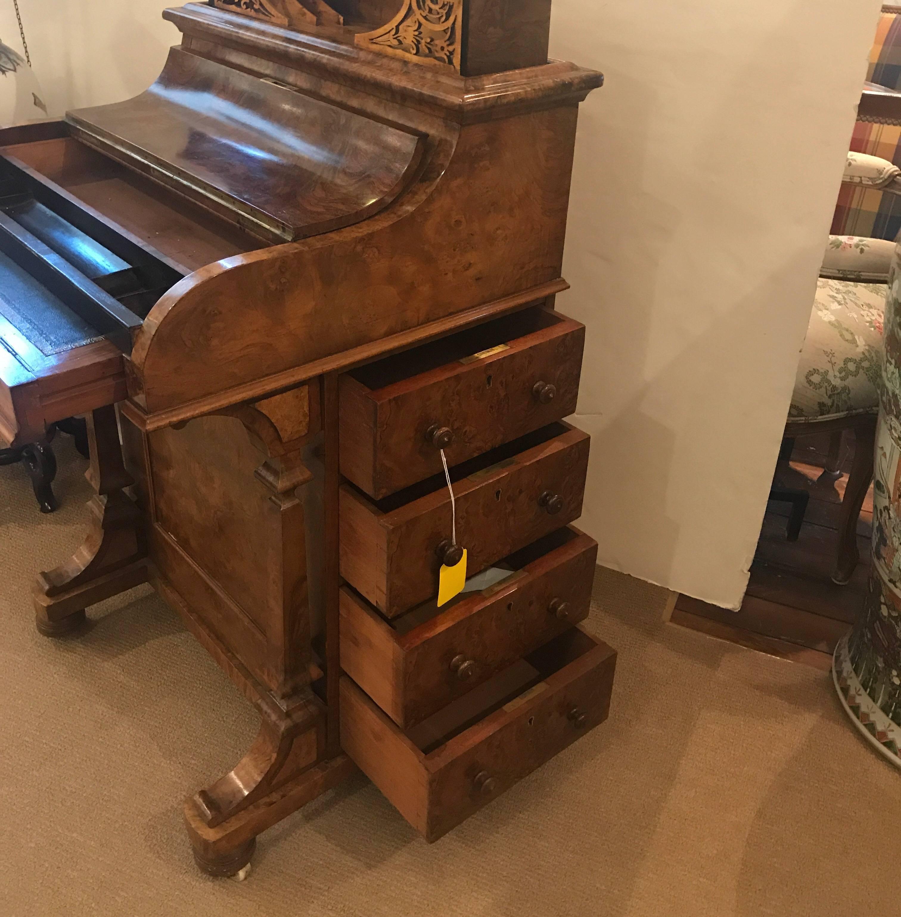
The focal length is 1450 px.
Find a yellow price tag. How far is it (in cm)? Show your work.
Position in the image: (451, 581)
Edge pixels: (439, 607), (465, 549)
Apparent size = sqrt((465 - 439)^2 + (607 - 549)^2) = 64 px
Physical size ≈ 7.8 cm
Distance = focal length * physical size / apparent size = 1450 * 7.8 / 64 = 176.7 cm
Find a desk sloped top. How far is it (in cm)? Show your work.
Position in the image: (253, 149)
Edge pixels: (69, 114), (405, 182)
Apparent size = sqrt((405 - 69)^2 + (182 - 114)^2) = 343 px
Physical size ≈ 41.1 cm
Distance = focal length * physical size / apparent size = 1450 * 41.1 / 343 = 173.7 cm
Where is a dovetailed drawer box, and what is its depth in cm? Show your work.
Position in the image: (483, 735)
Edge pixels: (371, 779), (613, 673)
Apparent size = sqrt((613 - 371)^2 + (779 - 673)^2) = 264 px
Physical size ≈ 34.5 cm
Distance = focal length * physical size / apparent size = 1450 * 34.5 / 264 = 189.5 cm
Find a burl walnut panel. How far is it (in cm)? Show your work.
Position in the image: (233, 543)
Edge pixels: (186, 425), (291, 689)
Apparent size = sqrt((291 - 186)^2 + (689 - 425)^2) = 284 px
Physical size ≈ 38.0 cm
Distance = focal length * physical size / apparent size = 1450 * 38.0 / 284 = 194.0 cm
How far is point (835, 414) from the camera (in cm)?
225.8
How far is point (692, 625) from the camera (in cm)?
233.3
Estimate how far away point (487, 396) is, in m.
1.76
